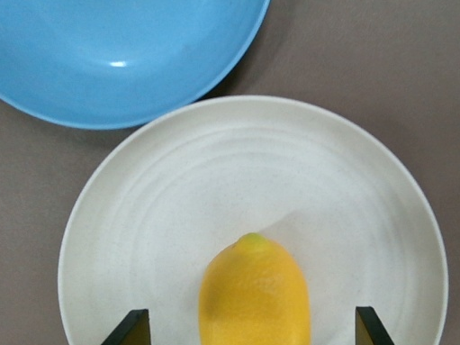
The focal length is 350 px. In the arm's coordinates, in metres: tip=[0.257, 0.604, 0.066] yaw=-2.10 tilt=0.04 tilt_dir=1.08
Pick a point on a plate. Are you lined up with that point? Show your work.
Plate: at (166, 213)
Spot straight below the gripper: (254, 303)
Offset right in the picture ≈ -0.058 m
Offset up in the picture ≈ 0.038 m
Picture right, in the arm's axes = (cos(yaw), sin(yaw)) = (cos(-2.10), sin(-2.10)) = (-0.505, -0.863)
Picture up, in the arm's axes = (-sin(yaw), cos(yaw)) = (0.863, -0.505)
Move = offset right × picture right + offset up × picture up = -0.058 × (-0.505, -0.863) + 0.038 × (0.863, -0.505) = (0.062, 0.031) m
Goal = tip + move = (0.257, 0.604) + (0.062, 0.031) = (0.319, 0.635) m
Length of the move = √(0.062² + 0.031²) = 0.069 m
Lined up (within 0.02 m)? 0.069 ≥ 0.02, so no
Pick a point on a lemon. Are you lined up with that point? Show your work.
Lemon: at (255, 317)
Spot straight below the gripper: (254, 303)
Offset right in the picture ≈ 0.000 m
Offset up in the picture ≈ -0.007 m
Picture right, in the arm's axes = (cos(yaw), sin(yaw)) = (cos(-2.10), sin(-2.10)) = (-0.505, -0.863)
Picture up, in the arm's axes = (-sin(yaw), cos(yaw)) = (0.863, -0.505)
Move = offset right × picture right + offset up × picture up = 0.000 × (-0.505, -0.863) + (-0.007) × (0.863, -0.505) = (-0.006, 0.004) m
Goal = tip + move = (0.257, 0.604) + (-0.006, 0.004) = (0.251, 0.608) m
Length of the move = √((-0.006)² + 0.004²) = 0.007 m
Lined up (within 0.02 m)? 0.007 < 0.02, so yes
